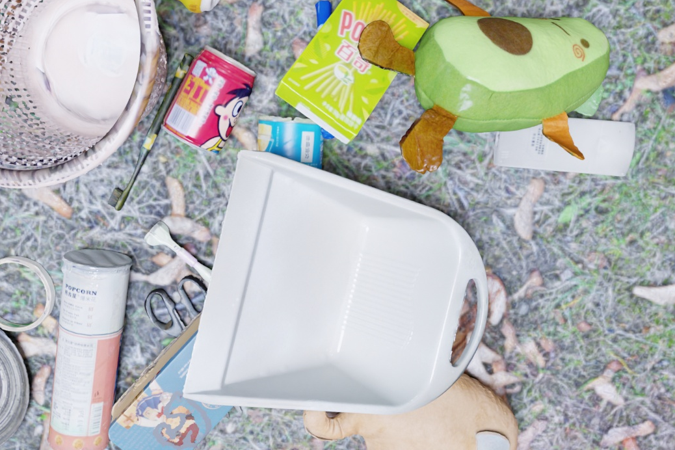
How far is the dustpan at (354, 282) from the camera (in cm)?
55.2
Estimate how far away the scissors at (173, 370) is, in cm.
67.8
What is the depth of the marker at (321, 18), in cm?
58.6
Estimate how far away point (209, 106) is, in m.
0.569
